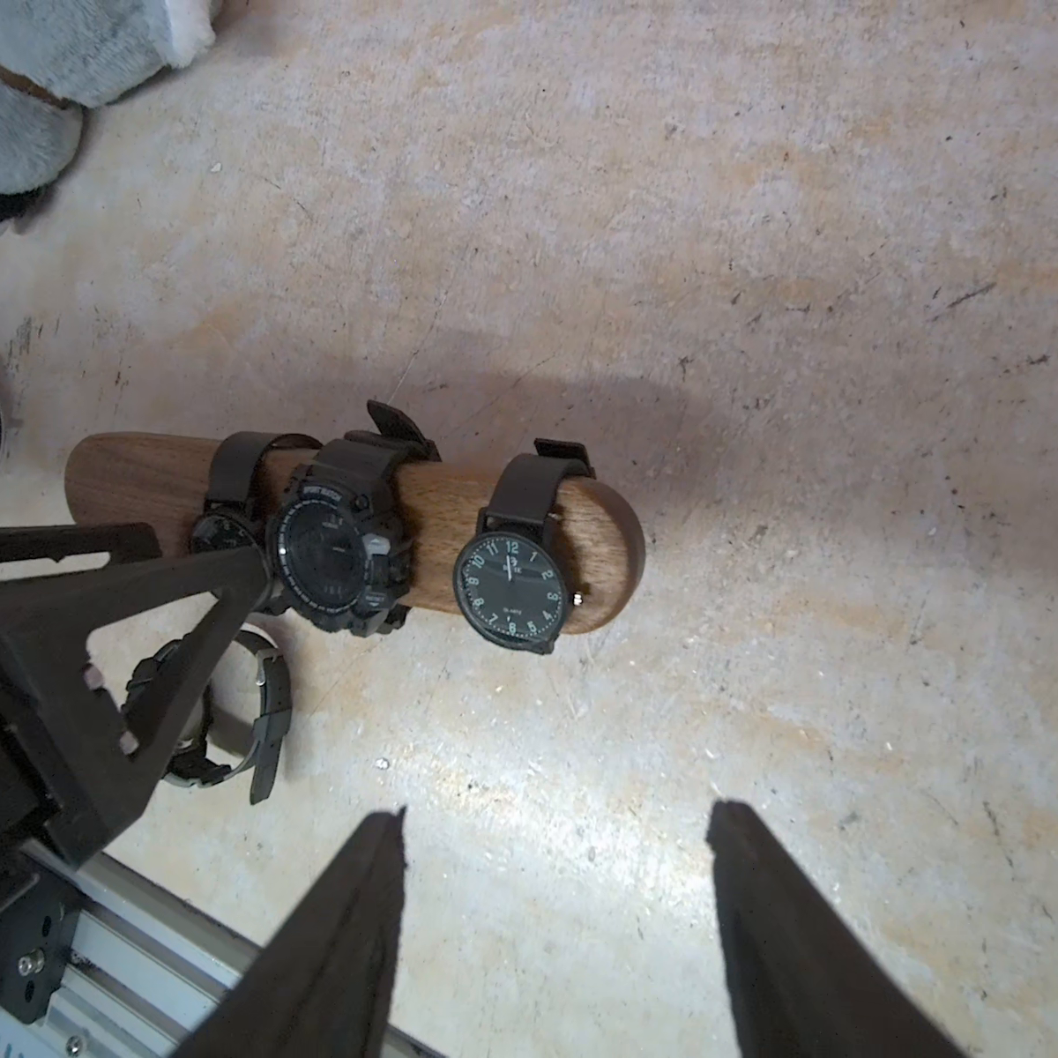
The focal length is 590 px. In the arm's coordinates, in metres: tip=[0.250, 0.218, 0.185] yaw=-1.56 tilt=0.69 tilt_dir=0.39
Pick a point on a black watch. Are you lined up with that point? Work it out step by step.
Black watch: at (195, 769)
Where the gripper would land if lowered straight down: (669, 713)
Error right in the image ≈ -0.230 m
Error up in the image ≈ -0.033 m
Image right, in the arm's axes = (cos(yaw), sin(yaw)) = (cos(-1.56), sin(-1.56)) = (0.011, -1.000)
Image up, in the arm's axes = (-sin(yaw), cos(yaw)) = (1.000, 0.011)
Move = error right × image right + error up × image up = -0.230 × (0.011, -1.000) + (-0.033) × (1.000, 0.011) = (-0.036, 0.230) m
Goal = tip + move = (0.250, 0.218) + (-0.036, 0.230) = (0.214, 0.448) m
Length of the move = √((-0.036)² + 0.230²) = 0.233 m
Lined up (within 0.02 m)? 0.233 ≥ 0.02, so no
